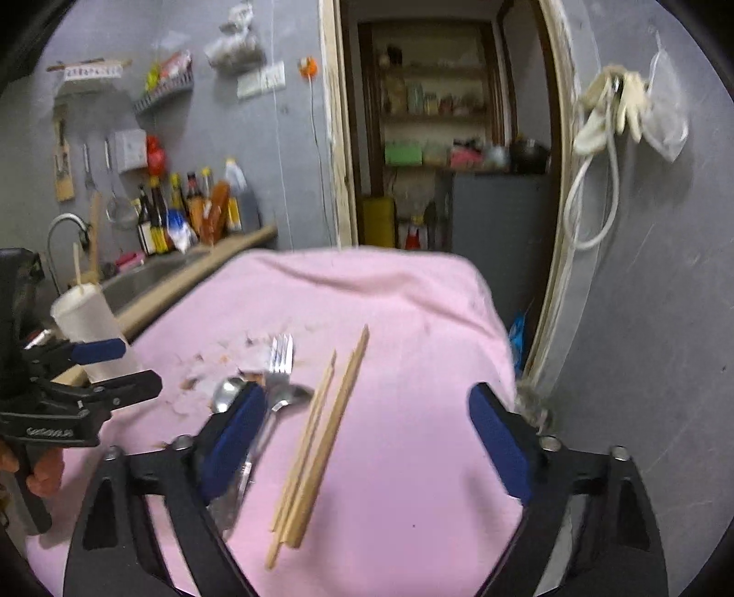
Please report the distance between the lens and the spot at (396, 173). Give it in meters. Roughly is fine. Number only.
1.83
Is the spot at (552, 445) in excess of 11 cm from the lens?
no
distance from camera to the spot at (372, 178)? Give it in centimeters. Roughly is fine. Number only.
182
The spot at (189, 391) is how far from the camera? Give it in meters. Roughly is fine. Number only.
0.24
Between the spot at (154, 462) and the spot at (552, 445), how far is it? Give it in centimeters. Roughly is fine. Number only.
12
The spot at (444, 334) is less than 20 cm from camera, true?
no
